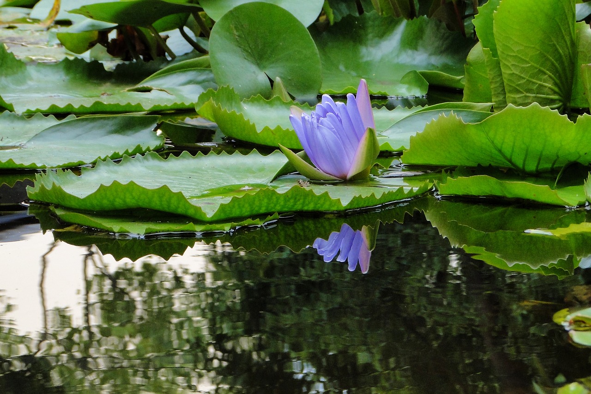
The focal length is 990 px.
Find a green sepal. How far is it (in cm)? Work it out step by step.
Pixel: (305, 166)
Edge pixels: (279, 148), (340, 179)
Size in the image = √((340 - 279)² + (179 - 148)²) = 68 px
True size ≈ 5.0 cm
Depth = focal length · true size / size in the image = 990 · 5.0 / 68 = 72.8 cm
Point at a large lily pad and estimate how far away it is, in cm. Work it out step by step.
Pixel: (208, 186)
Edge pixels: (34, 186), (427, 189)
Size in the image = √((427 - 34)² + (189 - 186)²) = 393 px
True size ≈ 27.4 cm
Depth = focal length · true size / size in the image = 990 · 27.4 / 393 = 69.0 cm
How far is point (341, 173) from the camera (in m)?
0.73
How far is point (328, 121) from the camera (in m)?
0.70
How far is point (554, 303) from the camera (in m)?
0.51
